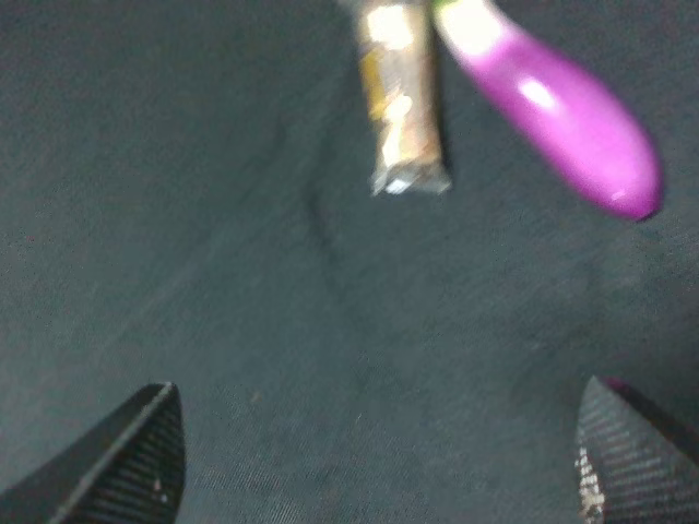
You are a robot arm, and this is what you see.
Depth-wise, which is further back, the surface at <172, 431> or the surface at <358, 108>? Answer in a sentence.
Answer:
From the camera's viewpoint, the farther of the surface at <172, 431> and the surface at <358, 108> is the surface at <358, 108>.
Camera distance of the surface at <260, 453>? Answer in a sentence.
Answer:
The distance between the lens and the surface at <260, 453> is 16.9 inches.
How far away does the surface at <511, 496> sit from the point where this was shot? Answer in a sentence.
Answer:
From where the picture was taken, the surface at <511, 496> is about 16.4 inches away.
What's the depth to the surface at <270, 276>? Answer in a sentence.
Answer:
Relative to the camera, the surface at <270, 276> sits at a depth of 17.0 inches.
Tell me if the surface at <360, 145> is nearer to the camera than 26 inches. Yes or no?
Answer:
yes
How far away from the viewer does the surface at <561, 217> sit? Answer in a sentence.
Answer:
From where the picture was taken, the surface at <561, 217> is about 16.5 inches away.
What distance is there between the surface at <561, 217> and the surface at <172, 431>? Answer in a sentence.
Answer:
Measured in 3D, the distance from the surface at <561, 217> to the surface at <172, 431> is 13.7 inches.
